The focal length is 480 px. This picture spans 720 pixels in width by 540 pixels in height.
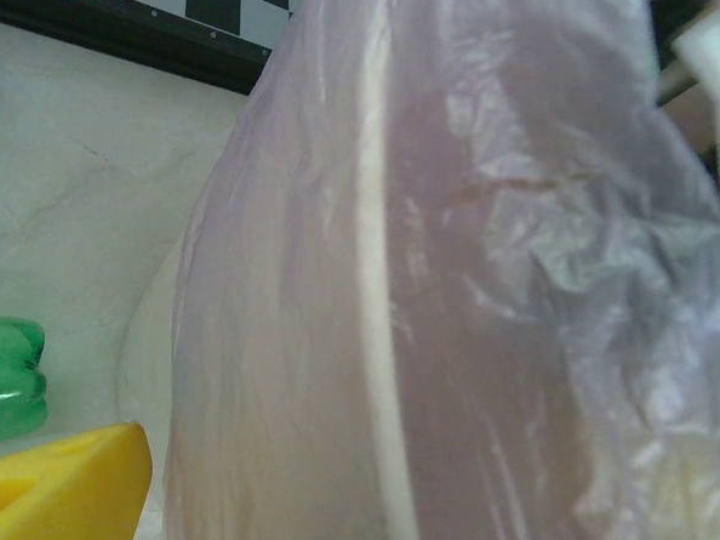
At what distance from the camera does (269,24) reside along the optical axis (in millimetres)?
361

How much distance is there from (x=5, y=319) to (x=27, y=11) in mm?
199

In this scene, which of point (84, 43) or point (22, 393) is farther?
point (84, 43)

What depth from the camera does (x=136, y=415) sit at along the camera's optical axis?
287mm

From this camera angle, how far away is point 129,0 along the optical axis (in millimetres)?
302

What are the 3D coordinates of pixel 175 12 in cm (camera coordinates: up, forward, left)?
(17.6, 31.8, 12.6)

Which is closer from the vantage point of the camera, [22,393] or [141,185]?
[22,393]

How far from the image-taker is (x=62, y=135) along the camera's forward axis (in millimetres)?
299

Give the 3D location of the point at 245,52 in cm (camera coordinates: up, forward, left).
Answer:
(15.9, 34.4, 8.4)

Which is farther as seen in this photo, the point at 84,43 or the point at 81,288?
the point at 84,43

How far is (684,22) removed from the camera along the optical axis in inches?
5.31

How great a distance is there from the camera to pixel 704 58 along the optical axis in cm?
13.2

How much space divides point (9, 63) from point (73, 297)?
0.506 feet

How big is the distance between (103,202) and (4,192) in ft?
0.175

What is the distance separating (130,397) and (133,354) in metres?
0.026

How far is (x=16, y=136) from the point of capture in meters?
0.284

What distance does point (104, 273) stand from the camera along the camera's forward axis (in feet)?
0.967
